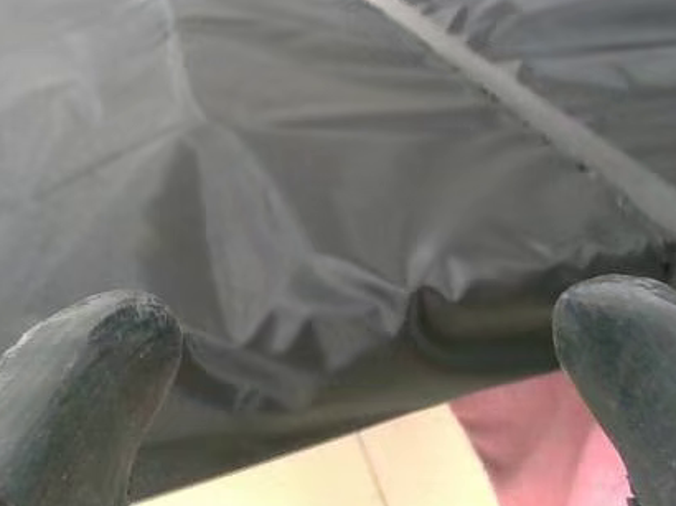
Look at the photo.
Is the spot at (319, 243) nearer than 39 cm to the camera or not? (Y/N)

Y

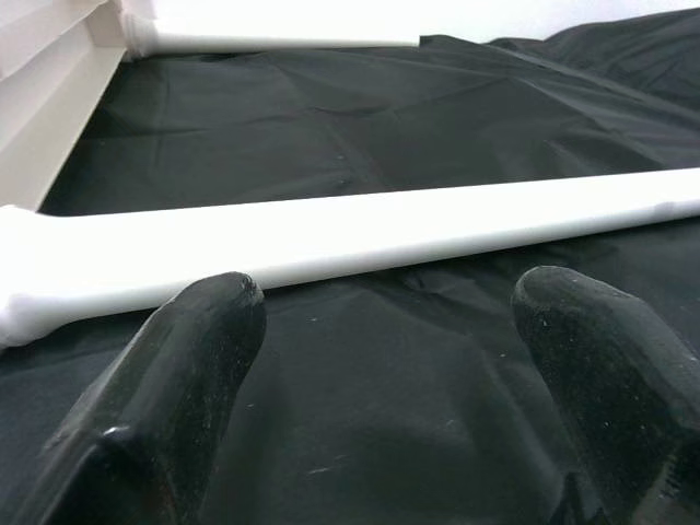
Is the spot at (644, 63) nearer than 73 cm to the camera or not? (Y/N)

Y

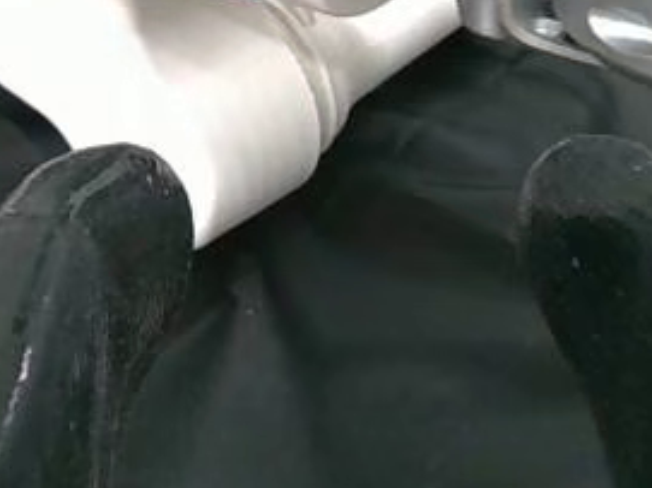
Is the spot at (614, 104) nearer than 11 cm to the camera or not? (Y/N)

N

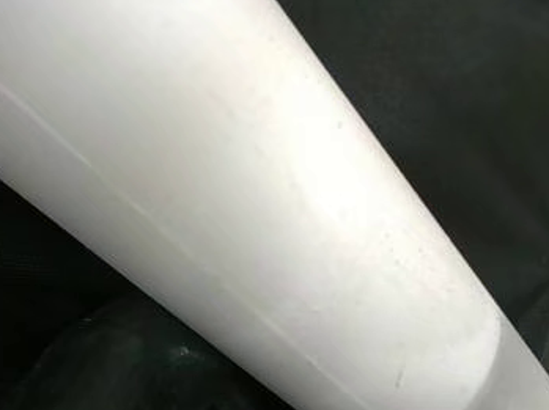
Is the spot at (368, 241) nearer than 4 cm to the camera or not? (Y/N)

N

